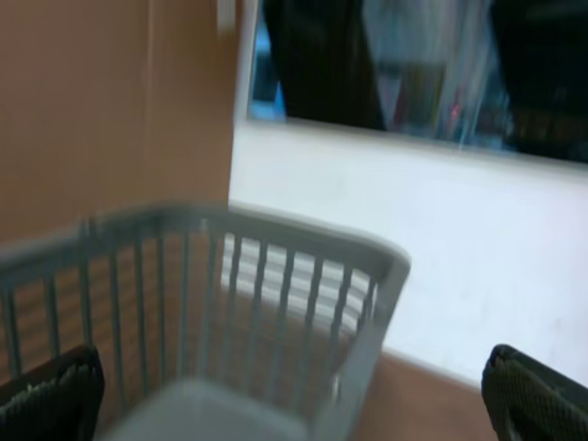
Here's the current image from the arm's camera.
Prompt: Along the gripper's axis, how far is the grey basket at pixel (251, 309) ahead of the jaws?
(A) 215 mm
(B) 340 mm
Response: (B)

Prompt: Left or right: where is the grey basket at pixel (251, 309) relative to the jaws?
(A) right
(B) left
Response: (B)

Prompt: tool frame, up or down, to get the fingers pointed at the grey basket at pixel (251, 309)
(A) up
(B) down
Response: (B)

